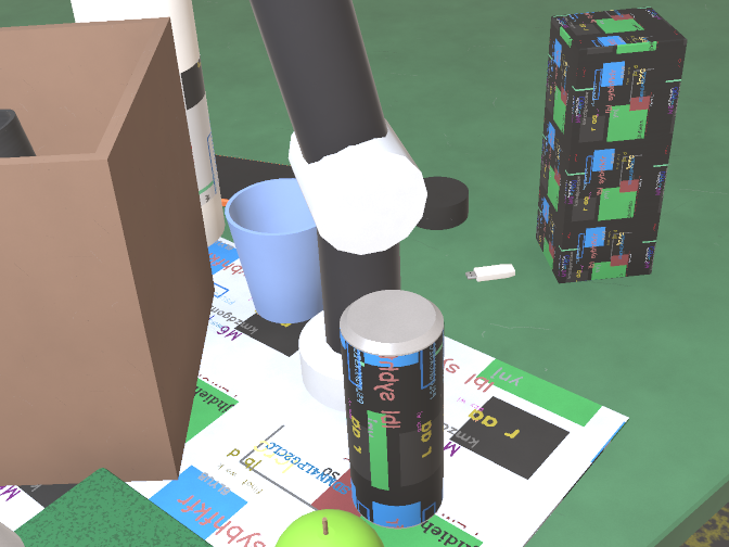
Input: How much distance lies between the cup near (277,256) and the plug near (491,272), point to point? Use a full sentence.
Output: In the real scene, the cup near (277,256) and the plug near (491,272) are separated by 17.9 cm, point to point.
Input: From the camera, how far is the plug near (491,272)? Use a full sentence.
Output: In camera coordinates, the plug near (491,272) has a depth of 73.6 cm.
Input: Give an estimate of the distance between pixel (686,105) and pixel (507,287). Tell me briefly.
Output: The 3D distance between pixel (686,105) and pixel (507,287) comes to 37.4 cm.
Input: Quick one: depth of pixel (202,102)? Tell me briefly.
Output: Measured from the camera, pixel (202,102) is 73.8 cm away.
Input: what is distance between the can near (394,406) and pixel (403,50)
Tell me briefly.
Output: Straight-line distance, the can near (394,406) to pixel (403,50): 74.0 cm.
